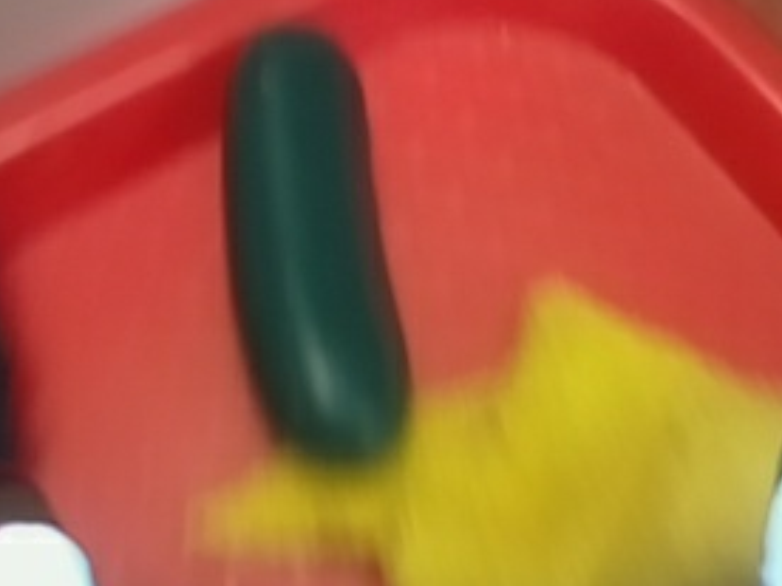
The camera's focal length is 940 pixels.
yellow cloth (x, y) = x=559, y=508
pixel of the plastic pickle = x=313, y=242
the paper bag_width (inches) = not in this picture
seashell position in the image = not found
